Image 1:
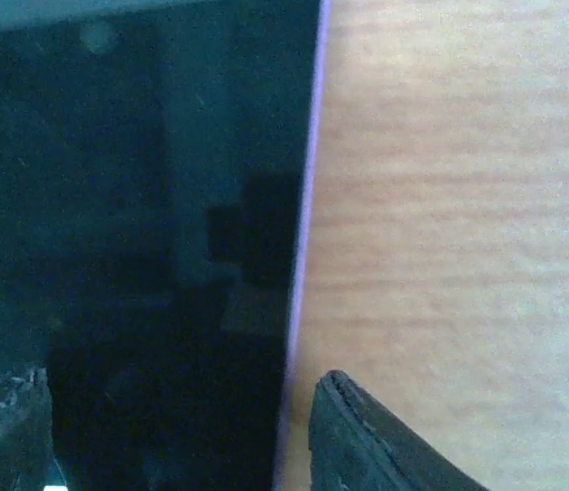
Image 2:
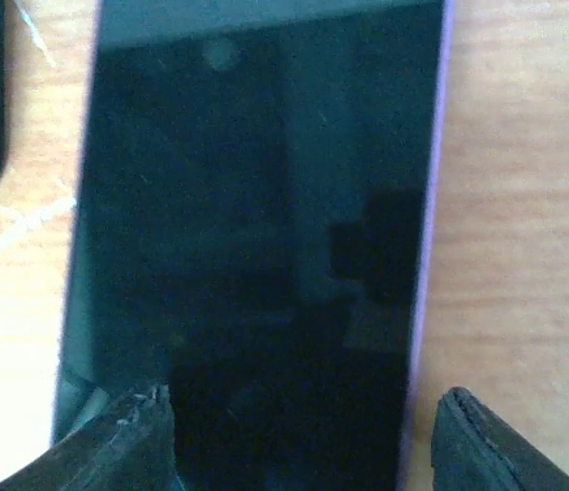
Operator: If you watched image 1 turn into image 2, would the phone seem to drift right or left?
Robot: right
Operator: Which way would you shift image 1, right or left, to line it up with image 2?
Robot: right
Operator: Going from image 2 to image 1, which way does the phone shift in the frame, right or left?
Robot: left
